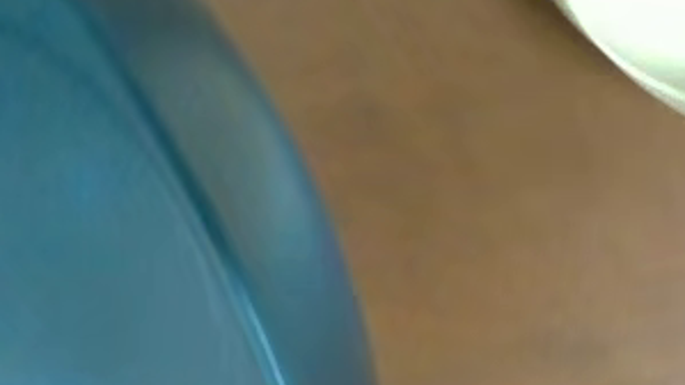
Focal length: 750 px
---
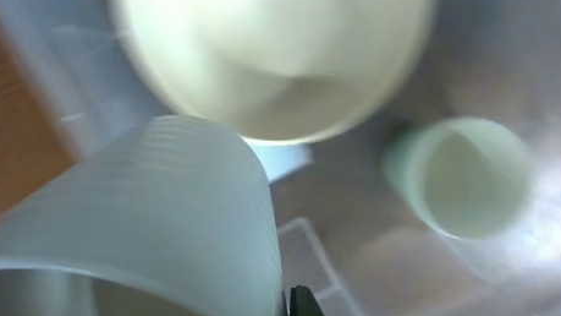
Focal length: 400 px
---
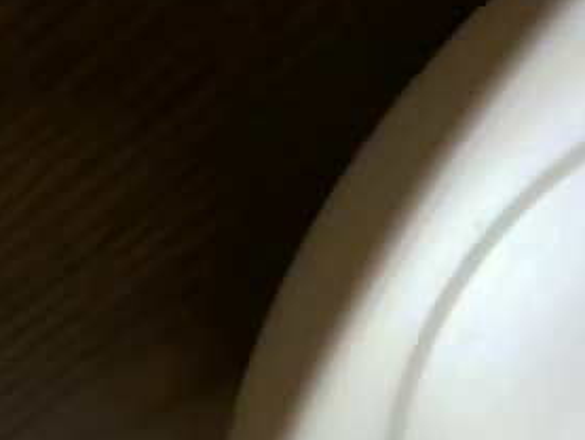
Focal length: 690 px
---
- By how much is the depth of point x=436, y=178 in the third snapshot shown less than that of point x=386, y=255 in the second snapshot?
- 10.6 inches
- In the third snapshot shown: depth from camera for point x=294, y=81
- 3.7 inches
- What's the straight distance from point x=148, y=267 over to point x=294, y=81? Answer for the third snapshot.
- 1.3 inches
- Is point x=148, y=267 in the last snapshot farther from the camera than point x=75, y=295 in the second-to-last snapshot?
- nope
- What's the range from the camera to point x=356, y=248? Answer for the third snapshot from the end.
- 13.3 inches
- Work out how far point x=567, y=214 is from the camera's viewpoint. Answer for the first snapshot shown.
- 12.4 inches
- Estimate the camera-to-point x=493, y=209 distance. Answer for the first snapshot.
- 12.7 inches
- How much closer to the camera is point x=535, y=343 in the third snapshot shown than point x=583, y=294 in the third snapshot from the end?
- 8.0 inches
